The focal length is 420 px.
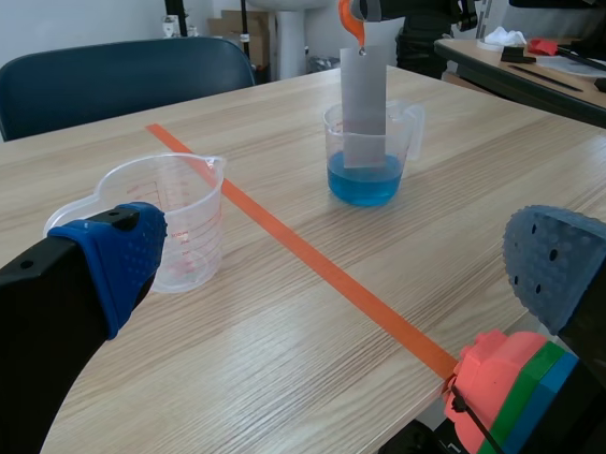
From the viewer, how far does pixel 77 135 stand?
1.934 feet

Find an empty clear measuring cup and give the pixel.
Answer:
(175, 222)

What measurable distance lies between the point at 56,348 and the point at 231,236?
326 millimetres

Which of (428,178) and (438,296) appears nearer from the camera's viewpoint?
(438,296)

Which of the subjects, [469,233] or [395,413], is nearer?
[395,413]

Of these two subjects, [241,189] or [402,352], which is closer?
[402,352]

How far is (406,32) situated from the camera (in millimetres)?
2456

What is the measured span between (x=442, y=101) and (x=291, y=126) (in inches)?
11.17

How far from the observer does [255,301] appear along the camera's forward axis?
13.04 inches

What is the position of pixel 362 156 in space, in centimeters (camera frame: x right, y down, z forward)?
(5.7, -6.8, 40.6)

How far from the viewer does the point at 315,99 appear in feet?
2.384

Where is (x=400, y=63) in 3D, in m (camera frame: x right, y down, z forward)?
(0.585, -0.986, 2.555)

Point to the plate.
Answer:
[364,98]

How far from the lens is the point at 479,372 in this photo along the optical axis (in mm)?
244

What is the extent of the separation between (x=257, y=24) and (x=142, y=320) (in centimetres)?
254.7

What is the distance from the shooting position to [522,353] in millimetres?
233

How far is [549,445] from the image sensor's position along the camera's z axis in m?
0.205

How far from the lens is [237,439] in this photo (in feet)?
0.786

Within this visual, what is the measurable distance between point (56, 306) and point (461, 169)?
20.28 inches
